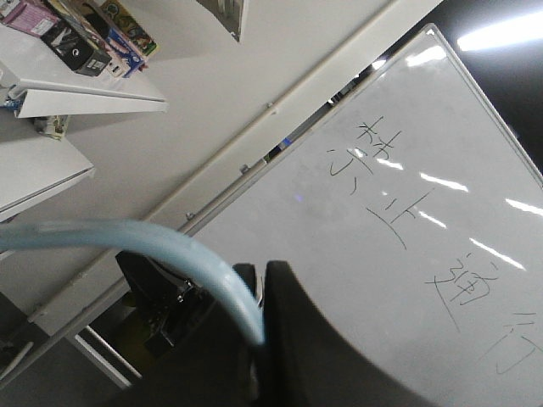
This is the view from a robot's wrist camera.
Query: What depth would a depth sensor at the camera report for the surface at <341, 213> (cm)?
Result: 108.7 cm.
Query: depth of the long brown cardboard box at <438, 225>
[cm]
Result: This photo doesn't show any long brown cardboard box.
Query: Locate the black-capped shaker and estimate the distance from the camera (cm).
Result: I don't see the black-capped shaker anywhere in the frame.
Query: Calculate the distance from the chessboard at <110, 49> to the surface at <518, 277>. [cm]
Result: I don't see a chessboard.
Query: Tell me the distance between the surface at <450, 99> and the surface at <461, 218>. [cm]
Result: 30.5 cm.
